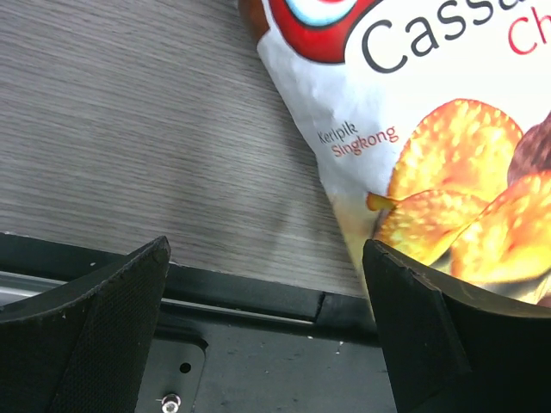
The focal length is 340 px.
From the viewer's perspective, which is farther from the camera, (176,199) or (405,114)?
(176,199)

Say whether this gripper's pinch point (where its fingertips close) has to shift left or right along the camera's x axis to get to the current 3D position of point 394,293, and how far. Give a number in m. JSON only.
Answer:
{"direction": "right", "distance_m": 0.044}

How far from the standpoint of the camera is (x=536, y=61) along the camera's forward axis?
120mm

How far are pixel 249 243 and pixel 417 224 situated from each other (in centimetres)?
9.3

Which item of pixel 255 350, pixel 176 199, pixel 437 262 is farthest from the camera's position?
pixel 255 350

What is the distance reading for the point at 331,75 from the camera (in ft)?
0.414

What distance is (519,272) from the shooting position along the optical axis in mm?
151

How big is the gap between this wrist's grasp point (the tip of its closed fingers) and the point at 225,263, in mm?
52

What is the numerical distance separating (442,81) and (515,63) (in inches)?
1.03

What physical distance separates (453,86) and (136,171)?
149 mm

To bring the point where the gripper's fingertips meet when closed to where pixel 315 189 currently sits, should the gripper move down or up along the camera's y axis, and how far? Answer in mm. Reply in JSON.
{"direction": "up", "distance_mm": 29}

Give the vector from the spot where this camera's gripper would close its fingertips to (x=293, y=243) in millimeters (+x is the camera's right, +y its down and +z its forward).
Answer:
(13, 2, 51)

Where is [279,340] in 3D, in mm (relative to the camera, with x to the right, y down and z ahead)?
(2, 81, 207)

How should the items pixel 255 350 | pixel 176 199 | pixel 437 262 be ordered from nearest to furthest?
1. pixel 437 262
2. pixel 176 199
3. pixel 255 350

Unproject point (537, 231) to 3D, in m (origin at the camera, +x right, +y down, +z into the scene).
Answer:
(0.112, 0.010, 0.143)

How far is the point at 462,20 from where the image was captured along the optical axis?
0.377 ft

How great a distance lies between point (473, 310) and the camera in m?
0.074

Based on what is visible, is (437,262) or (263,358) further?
(263,358)

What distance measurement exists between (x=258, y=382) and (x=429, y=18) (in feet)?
0.672

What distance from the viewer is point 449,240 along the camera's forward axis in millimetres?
142

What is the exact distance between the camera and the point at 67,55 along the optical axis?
0.528 feet

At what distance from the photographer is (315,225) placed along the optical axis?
20.2 cm

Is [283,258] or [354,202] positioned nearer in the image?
[354,202]

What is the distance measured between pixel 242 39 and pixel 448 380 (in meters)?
0.174

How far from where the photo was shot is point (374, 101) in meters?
0.125

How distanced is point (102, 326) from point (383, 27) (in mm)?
130

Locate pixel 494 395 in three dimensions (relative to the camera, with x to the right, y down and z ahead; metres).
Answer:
(0.046, 0.039, 0.070)
